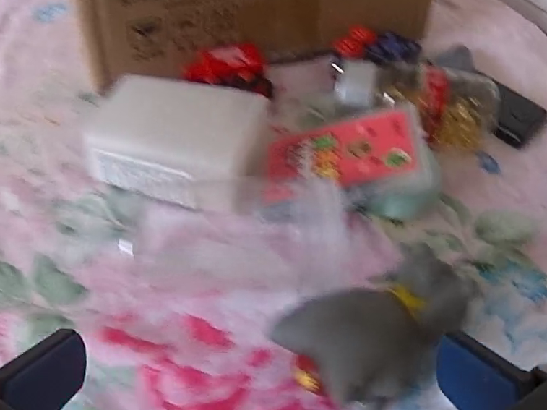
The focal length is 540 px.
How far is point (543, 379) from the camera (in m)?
0.091
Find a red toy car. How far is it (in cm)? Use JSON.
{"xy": [228, 69], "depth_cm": 31.4}
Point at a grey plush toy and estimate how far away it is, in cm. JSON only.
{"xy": [361, 337], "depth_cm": 18.4}
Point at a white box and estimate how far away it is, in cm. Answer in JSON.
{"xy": [174, 141], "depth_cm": 25.4}
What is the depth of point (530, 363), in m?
0.216
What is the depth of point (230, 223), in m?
0.271
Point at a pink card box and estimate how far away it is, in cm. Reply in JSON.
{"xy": [340, 149], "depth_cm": 27.1}
